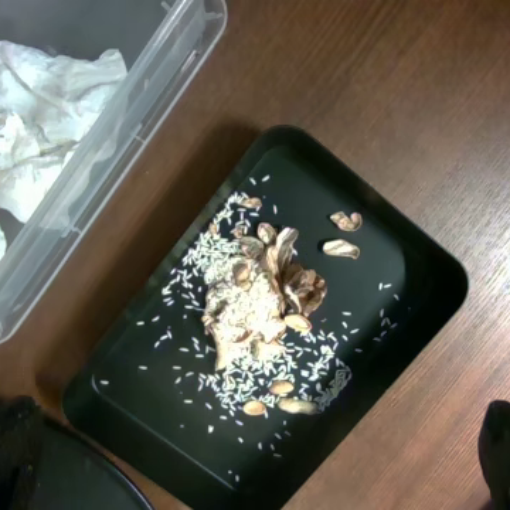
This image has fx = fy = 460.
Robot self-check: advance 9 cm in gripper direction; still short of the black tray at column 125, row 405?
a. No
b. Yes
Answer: b
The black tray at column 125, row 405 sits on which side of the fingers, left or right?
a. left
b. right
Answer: a
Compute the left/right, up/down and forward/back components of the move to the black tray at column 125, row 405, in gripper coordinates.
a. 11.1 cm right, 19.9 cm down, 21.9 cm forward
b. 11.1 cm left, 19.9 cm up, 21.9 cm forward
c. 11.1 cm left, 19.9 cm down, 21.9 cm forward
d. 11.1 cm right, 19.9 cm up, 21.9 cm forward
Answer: c
